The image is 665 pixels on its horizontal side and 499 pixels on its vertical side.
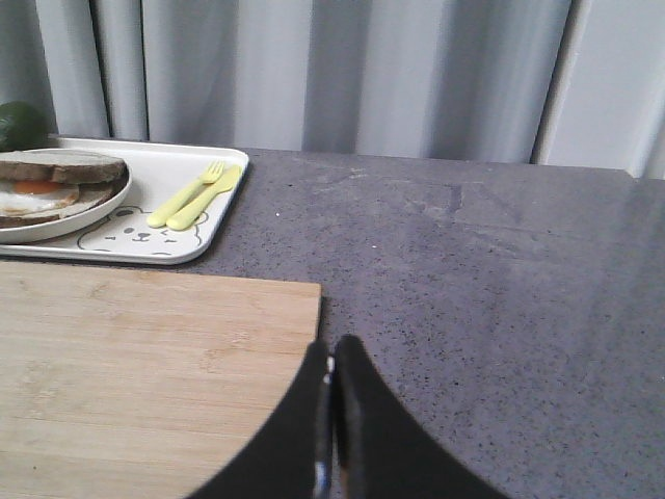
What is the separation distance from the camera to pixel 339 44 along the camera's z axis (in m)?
0.681

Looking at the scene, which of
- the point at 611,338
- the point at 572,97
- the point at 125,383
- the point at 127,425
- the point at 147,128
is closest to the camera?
the point at 127,425

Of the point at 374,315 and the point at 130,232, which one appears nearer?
the point at 374,315

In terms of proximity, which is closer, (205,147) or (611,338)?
(611,338)

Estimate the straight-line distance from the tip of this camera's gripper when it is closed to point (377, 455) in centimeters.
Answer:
4.7

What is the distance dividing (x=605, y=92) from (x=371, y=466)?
71.8 centimetres

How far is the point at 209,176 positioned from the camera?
2.013 feet

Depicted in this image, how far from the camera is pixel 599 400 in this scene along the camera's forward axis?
35.0 centimetres

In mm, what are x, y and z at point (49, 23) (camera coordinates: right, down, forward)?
(-362, -277, 667)

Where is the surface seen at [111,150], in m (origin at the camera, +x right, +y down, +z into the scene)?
(-0.287, -0.115, 0.678)

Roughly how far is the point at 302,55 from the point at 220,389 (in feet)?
1.617

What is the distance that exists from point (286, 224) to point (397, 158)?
244 millimetres

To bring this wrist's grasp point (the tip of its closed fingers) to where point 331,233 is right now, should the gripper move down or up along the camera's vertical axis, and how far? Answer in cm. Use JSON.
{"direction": "up", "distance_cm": 3.6}

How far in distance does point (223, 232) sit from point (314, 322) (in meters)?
0.183

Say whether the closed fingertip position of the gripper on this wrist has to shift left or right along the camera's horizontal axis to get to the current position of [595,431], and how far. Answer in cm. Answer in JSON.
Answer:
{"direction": "right", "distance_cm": 16.6}

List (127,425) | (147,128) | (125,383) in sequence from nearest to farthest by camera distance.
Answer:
(127,425), (125,383), (147,128)

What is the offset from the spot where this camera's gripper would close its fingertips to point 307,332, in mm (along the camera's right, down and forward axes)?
(-19, 37, 256)

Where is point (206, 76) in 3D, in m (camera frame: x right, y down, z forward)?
(-0.174, -0.227, 0.725)

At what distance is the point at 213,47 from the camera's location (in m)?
0.708

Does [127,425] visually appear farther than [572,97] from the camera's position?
No

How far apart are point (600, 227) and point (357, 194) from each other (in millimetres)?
269

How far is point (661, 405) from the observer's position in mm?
348

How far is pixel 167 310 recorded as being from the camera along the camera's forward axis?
1.265 feet

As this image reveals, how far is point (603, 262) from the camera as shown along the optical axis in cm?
50.3

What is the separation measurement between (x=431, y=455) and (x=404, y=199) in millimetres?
548

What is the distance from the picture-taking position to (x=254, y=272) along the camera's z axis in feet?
1.518

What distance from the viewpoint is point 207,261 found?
47.4cm
